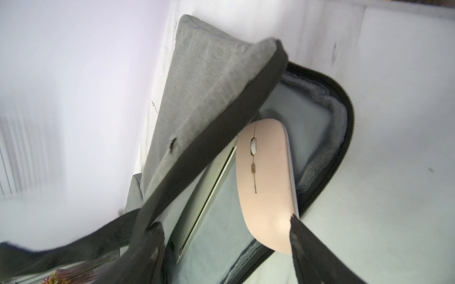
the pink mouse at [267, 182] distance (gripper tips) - 2.2 inches.
